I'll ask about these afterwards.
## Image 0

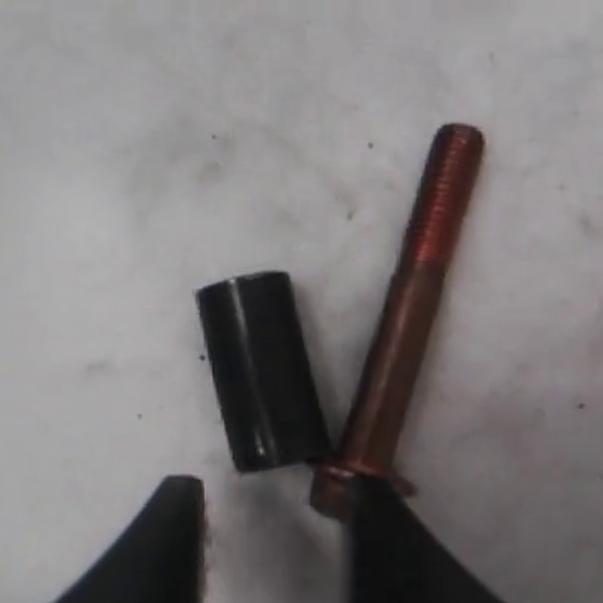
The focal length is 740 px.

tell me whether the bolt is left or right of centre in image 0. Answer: right
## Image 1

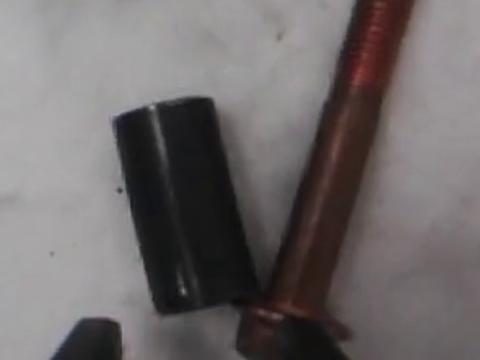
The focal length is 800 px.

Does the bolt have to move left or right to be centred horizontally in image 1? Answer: left
